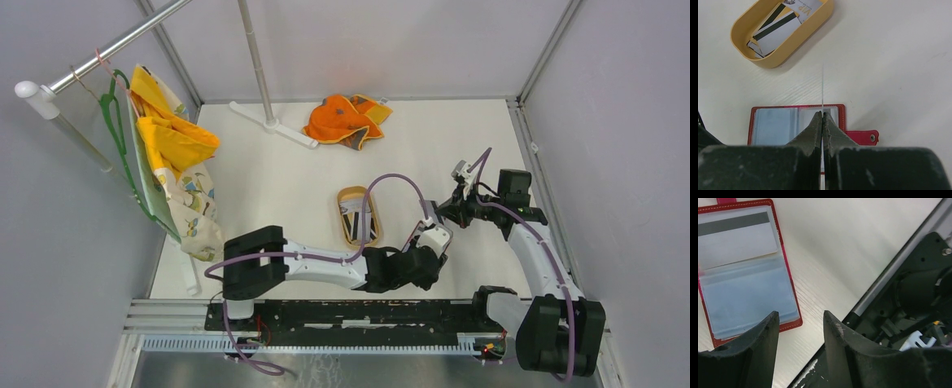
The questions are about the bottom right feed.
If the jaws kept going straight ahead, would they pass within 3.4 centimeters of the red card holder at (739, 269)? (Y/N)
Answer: N.
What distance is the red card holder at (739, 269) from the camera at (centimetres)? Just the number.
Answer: 18.9
